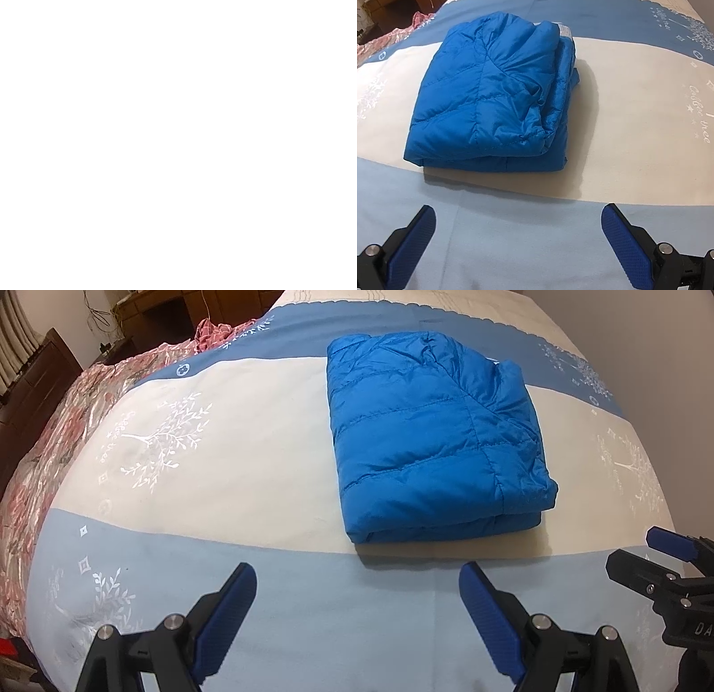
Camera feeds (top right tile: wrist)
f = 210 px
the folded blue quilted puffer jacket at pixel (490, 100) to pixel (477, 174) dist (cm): 11.6
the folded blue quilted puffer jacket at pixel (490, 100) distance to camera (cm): 24.0
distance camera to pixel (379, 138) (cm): 36.8
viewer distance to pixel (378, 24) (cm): 173.6
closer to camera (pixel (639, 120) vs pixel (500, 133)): pixel (500, 133)
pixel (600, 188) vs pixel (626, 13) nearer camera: pixel (600, 188)
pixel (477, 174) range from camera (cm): 29.5
